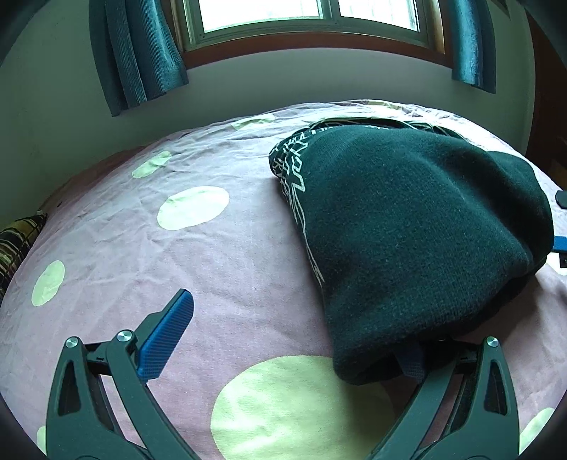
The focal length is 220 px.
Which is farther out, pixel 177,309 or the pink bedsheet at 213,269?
the pink bedsheet at 213,269

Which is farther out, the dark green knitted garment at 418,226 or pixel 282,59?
pixel 282,59

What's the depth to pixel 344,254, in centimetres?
9.9 cm

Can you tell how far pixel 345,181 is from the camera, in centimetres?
11.3 cm

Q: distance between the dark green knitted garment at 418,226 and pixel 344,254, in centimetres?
3.8 cm

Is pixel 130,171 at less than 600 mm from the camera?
yes

